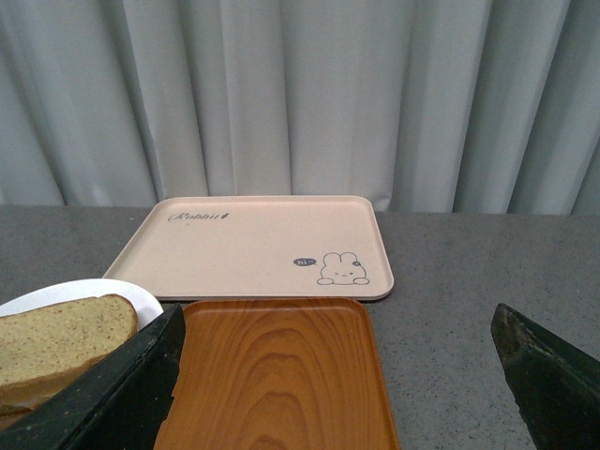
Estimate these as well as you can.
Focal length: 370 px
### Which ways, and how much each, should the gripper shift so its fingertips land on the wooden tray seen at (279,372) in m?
0.029 meters to the left, 0.238 meters down and 0.173 meters forward

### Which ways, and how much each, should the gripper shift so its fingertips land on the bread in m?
0.225 meters to the left, 0.177 meters down and 0.152 meters forward

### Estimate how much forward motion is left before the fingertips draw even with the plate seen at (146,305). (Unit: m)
0.239 meters

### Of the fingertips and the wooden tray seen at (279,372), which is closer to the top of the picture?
the fingertips

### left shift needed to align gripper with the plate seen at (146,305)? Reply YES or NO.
YES

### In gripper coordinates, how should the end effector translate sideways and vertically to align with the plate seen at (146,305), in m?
0.180 meters to the left and 0.210 meters down

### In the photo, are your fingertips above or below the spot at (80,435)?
above

